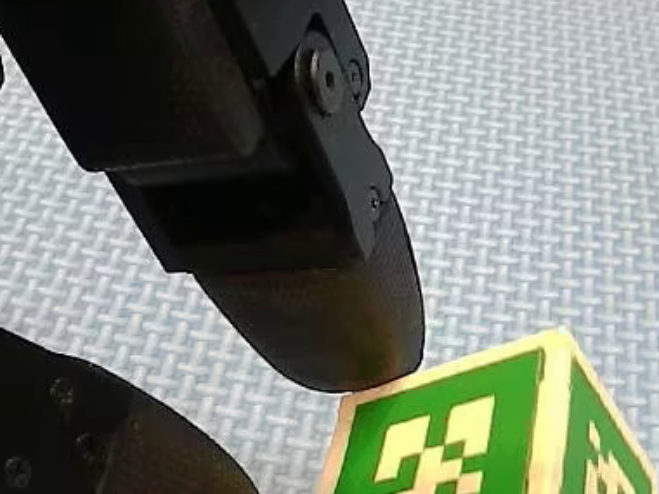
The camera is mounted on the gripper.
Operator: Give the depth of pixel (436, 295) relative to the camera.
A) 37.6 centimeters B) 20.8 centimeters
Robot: B
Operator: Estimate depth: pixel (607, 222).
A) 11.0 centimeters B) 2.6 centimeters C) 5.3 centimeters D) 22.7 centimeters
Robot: D
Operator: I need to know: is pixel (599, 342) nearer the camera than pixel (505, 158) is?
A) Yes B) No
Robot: A
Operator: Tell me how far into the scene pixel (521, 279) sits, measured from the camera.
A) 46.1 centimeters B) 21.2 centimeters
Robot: B
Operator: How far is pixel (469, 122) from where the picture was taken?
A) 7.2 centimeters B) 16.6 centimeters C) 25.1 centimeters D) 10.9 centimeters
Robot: C
